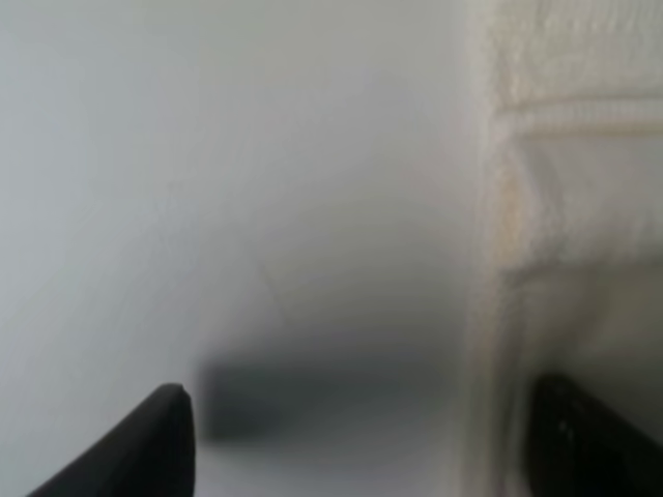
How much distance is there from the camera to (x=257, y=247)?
0.110 m

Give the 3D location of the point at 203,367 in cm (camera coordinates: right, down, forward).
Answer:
(-2.5, 2.2, 11.9)

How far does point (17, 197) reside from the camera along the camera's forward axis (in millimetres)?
107

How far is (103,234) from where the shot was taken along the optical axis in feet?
0.356

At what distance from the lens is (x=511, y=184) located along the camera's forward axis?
11.0 cm

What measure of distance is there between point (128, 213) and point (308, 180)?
0.031 metres

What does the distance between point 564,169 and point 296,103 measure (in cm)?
4.7

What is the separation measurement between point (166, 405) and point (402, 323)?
44mm

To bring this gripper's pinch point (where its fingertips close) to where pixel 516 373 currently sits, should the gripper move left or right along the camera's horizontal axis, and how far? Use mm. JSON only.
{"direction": "right", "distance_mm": 31}

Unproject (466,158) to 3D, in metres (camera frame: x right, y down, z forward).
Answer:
(0.022, -0.016, 0.108)

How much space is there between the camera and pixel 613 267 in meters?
0.113

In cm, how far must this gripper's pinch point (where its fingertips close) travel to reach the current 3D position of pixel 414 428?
1.3

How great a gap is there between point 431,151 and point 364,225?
0.67 inches

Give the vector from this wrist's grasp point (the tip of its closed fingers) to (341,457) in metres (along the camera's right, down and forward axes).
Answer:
(-0.002, 0.010, 0.000)

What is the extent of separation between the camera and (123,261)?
0.111 metres

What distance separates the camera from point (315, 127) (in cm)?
10.5

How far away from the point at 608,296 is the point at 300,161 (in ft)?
0.201

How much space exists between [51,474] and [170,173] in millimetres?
66

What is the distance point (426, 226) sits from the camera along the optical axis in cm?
10.9

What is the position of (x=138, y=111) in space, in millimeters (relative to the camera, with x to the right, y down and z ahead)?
(-33, -23, 104)

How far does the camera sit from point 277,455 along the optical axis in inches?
4.90
